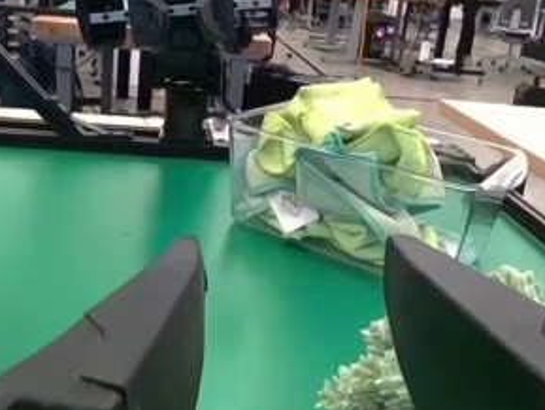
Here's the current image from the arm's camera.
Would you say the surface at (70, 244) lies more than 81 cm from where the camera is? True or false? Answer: false
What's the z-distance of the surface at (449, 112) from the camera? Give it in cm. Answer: Approximately 113.7 cm.
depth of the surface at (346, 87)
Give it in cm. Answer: 58.6 cm from the camera.
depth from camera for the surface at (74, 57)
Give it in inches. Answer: Approximately 79.5 in.
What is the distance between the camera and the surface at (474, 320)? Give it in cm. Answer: 7.6 cm.
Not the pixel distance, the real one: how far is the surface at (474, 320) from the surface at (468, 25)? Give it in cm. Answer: That's roughly 490.8 cm.
